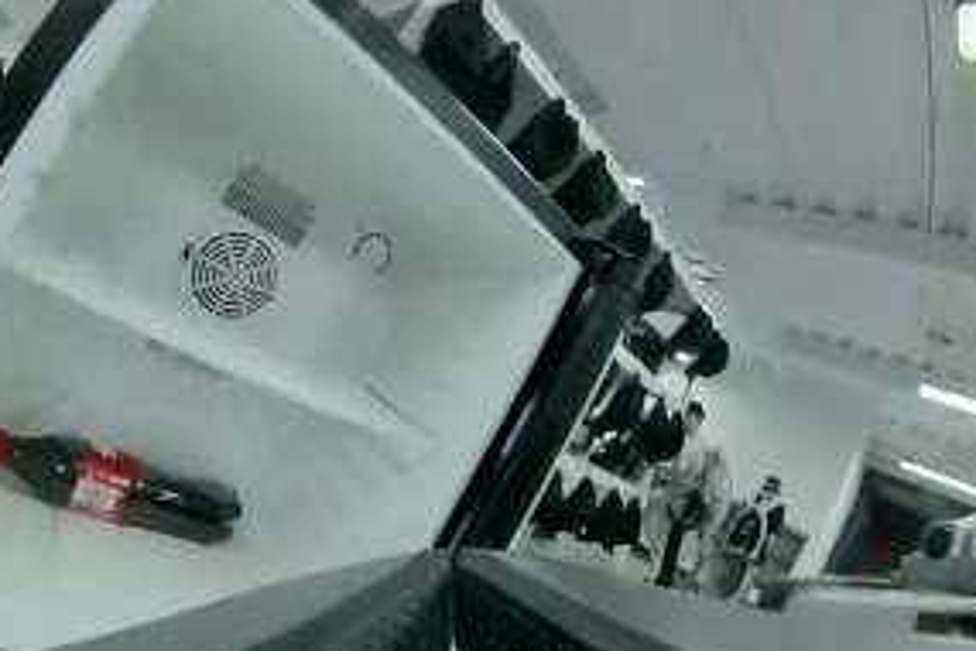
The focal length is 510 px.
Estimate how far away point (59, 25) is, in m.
0.178
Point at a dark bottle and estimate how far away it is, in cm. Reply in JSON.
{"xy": [104, 488], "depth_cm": 36.9}
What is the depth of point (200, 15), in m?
0.269
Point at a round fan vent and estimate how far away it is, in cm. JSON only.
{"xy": [227, 275], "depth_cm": 44.2}
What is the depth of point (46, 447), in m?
0.354
